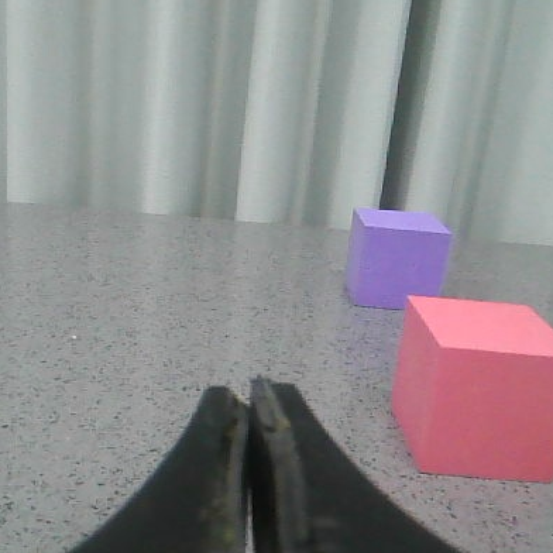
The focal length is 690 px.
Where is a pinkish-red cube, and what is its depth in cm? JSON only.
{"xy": [488, 378], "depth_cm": 28.8}
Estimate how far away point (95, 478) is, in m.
0.278
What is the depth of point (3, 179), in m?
0.715
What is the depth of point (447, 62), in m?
0.668
